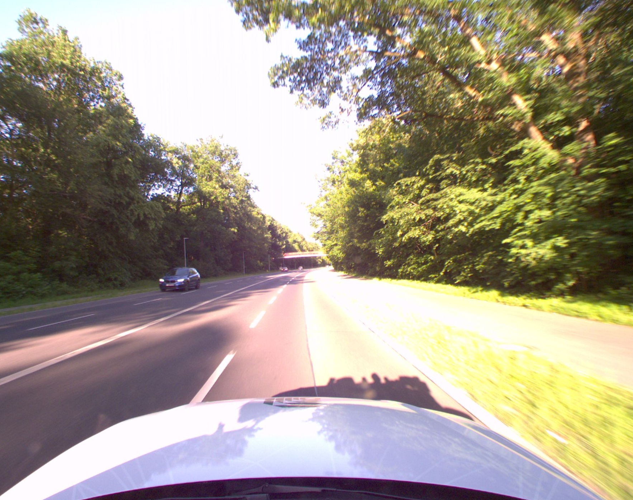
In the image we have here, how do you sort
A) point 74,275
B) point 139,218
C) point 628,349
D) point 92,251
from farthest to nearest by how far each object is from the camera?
1. point 139,218
2. point 92,251
3. point 74,275
4. point 628,349

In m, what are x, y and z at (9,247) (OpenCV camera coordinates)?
(-19.38, -0.16, 20.34)

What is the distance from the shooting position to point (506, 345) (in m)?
6.48

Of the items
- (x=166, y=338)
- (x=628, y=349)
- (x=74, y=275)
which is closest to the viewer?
(x=628, y=349)

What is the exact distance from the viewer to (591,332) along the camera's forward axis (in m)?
7.36

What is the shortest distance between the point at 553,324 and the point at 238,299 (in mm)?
12096

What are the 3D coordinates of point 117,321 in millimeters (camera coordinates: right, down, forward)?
(-5925, 2104, 9770)

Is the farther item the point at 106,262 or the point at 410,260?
the point at 106,262

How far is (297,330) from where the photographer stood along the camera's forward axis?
26.8 feet

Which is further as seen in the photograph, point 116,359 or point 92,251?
point 92,251

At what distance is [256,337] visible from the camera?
24.4ft

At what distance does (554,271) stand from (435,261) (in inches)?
377

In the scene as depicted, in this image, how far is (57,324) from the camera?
368 inches

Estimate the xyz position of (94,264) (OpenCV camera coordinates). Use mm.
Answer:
(-17994, 1107, 26573)

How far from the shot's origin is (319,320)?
9771mm

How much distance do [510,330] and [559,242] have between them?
377 centimetres

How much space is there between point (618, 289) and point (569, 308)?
1.31 meters

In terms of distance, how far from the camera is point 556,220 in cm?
1217

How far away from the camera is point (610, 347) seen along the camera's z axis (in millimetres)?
6141

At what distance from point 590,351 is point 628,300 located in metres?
4.27

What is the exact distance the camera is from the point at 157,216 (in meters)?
30.0

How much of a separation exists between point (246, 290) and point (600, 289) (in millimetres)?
17769
